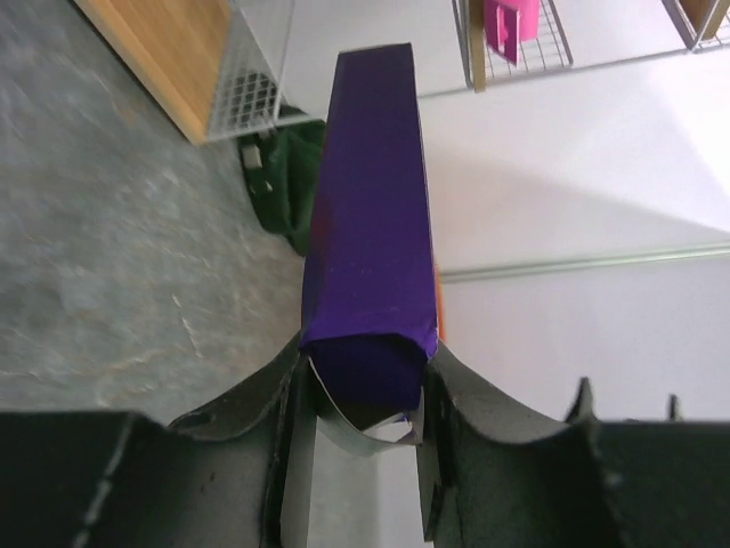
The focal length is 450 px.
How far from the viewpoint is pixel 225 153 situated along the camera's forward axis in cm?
45.6

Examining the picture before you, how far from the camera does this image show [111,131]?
0.304 metres

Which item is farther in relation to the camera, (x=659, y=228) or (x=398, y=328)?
(x=659, y=228)

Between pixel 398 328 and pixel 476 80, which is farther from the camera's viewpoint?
pixel 476 80

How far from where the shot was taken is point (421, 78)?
0.621 metres

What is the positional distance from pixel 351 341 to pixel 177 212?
12.01 inches

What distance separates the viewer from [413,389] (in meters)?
0.126

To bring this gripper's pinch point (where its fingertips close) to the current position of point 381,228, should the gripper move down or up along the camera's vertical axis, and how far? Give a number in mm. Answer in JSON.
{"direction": "up", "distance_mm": 33}

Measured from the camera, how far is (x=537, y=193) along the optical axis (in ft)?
2.861

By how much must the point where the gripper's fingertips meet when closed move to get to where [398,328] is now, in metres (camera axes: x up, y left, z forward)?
(0.005, -0.009, -0.035)

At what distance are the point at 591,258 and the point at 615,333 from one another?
193 mm

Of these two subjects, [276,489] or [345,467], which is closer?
[276,489]

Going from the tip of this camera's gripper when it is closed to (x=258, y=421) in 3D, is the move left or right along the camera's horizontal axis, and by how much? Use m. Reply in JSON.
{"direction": "left", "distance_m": 0.019}

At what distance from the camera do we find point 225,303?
1.399 ft

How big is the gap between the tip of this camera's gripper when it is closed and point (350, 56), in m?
0.130

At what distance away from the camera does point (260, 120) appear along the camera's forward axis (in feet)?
1.267

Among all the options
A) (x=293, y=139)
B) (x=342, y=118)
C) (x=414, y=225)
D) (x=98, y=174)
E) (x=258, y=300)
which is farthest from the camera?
(x=293, y=139)

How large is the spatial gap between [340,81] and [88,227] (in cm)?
19.4

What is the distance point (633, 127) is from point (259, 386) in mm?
816

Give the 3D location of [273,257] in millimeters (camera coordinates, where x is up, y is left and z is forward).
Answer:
(22, 120, 545)

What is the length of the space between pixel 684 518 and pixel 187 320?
0.378 meters

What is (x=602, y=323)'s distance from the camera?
3.402 feet

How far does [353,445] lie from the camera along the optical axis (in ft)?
0.445

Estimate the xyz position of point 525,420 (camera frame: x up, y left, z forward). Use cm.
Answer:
(-2.4, -2.5, 7.4)

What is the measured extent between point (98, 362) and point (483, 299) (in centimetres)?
95.7

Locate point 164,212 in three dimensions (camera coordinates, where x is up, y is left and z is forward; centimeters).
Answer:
(5.0, 16.4, 35.2)

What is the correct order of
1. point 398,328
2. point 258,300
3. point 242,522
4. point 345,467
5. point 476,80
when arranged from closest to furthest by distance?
1. point 242,522
2. point 398,328
3. point 476,80
4. point 258,300
5. point 345,467
